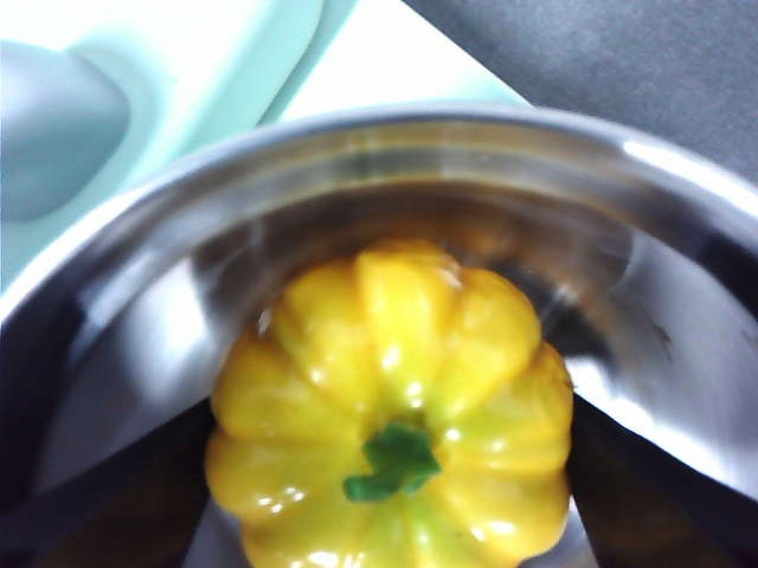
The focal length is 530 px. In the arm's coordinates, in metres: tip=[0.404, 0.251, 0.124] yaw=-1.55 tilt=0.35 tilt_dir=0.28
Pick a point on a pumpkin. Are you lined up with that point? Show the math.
Pumpkin: pixel (391, 402)
Where the gripper would land: (392, 410)
Offset right in the image ≈ 0.002 m
Offset up in the image ≈ 0.009 m
Image right, in the arm's axes = (cos(yaw), sin(yaw)) = (cos(-1.55), sin(-1.55)) = (0.021, -1.000)
Image up, in the arm's axes = (-sin(yaw), cos(yaw)) = (1.000, 0.021)
Move = offset right × image right + offset up × image up = 0.002 × (0.021, -1.000) + 0.009 × (1.000, 0.021) = (0.009, -0.002) m
New position = tip + move = (0.404, 0.251) + (0.009, -0.002) = (0.413, 0.249) m
Length of the move = √(0.009² + (-0.002)²) = 0.009 m
Lined up (within 0.02 m)? 0.009 < 0.02, so yes
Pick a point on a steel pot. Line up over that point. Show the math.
Steel pot: pixel (357, 155)
Where the gripper would land: (392, 410)
Offset right in the image ≈ -0.008 m
Offset up in the image ≈ 0.056 m
Image right, in the arm's axes = (cos(yaw), sin(yaw)) = (cos(-1.55), sin(-1.55)) = (0.021, -1.000)
Image up, in the arm's axes = (-sin(yaw), cos(yaw)) = (1.000, 0.021)
Move = offset right × image right + offset up × image up = -0.008 × (0.021, -1.000) + 0.056 × (1.000, 0.021) = (0.056, 0.009) m
New position = tip + move = (0.404, 0.251) + (0.056, 0.009) = (0.460, 0.260) m
Length of the move = √(0.056² + 0.009²) = 0.057 m
Lined up already (within 0.02 m)? 0.057 ≥ 0.02, so no
